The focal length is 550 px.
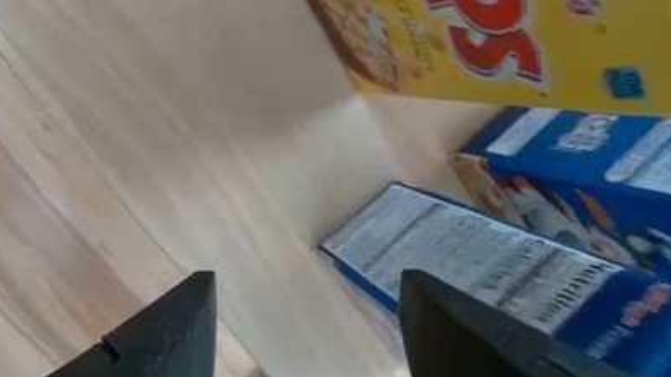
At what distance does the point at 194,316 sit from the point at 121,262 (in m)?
0.263

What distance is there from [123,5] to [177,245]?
3.14 inches

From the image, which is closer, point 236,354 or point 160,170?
point 160,170

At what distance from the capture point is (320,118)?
199 mm

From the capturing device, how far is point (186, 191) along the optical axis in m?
0.182

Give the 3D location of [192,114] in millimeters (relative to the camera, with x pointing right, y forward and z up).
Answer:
(-47, 178, 24)

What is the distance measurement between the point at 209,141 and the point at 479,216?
0.090m

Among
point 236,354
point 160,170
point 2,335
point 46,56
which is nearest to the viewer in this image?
point 46,56

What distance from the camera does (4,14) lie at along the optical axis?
0.149 meters

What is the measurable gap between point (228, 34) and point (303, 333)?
0.114 m

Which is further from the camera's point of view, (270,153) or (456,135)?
(456,135)

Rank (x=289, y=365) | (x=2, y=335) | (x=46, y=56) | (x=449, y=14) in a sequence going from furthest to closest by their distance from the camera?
(x=2, y=335) → (x=289, y=365) → (x=46, y=56) → (x=449, y=14)

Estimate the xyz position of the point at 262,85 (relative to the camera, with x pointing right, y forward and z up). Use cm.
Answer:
(-2.5, 18.7, 3.5)

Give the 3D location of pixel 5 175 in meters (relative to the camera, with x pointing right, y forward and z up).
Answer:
(-0.182, 0.282, 0.007)

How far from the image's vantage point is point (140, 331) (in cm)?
7.5

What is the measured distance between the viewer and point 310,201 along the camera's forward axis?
0.666 ft

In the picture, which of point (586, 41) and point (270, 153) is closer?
point (586, 41)

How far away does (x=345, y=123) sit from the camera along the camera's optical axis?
8.00 inches

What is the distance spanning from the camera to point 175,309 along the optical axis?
83mm

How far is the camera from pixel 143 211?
0.178 meters

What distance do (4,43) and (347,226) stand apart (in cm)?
13.1

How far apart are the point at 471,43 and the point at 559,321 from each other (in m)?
0.068

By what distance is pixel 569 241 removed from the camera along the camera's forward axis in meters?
0.196
